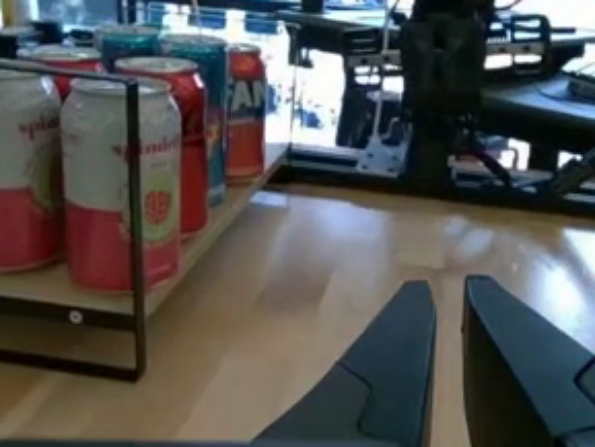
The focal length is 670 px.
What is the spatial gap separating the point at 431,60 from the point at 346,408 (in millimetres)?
540

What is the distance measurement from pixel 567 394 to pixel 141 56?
17.28 inches

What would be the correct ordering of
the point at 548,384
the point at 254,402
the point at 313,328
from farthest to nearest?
the point at 313,328 > the point at 254,402 > the point at 548,384

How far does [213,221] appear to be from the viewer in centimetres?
51.9

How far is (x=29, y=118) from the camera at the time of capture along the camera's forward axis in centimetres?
39.3

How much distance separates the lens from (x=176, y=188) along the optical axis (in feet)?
1.33

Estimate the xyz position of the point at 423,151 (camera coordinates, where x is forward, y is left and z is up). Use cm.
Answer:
(74.5, -14.4, 8.2)

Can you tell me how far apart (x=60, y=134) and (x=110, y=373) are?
14.3 centimetres

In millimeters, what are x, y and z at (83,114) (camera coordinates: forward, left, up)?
(367, 113, 59)

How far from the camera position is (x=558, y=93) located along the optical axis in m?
1.03

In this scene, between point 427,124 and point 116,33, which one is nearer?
point 116,33

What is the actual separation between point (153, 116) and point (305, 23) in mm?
882

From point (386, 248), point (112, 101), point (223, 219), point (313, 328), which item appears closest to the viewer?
point (112, 101)

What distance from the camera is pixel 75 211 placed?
0.39 metres

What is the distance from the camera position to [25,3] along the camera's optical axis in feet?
7.47

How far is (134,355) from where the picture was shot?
0.41 m

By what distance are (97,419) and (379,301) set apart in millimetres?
225

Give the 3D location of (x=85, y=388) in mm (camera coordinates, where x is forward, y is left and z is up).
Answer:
(404, 121, -94)

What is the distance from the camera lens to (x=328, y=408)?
0.06 m

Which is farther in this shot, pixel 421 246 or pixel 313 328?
pixel 421 246

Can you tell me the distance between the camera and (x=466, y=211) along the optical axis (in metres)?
0.72

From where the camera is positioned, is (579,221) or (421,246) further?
(579,221)

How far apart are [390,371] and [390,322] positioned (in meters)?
0.01
